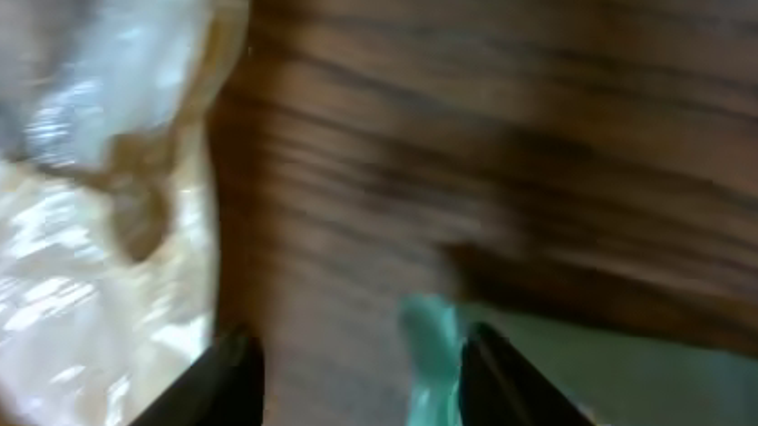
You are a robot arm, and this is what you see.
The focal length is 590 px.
how far r the fingers from the small teal packet at [700, 406]
6.4 centimetres.
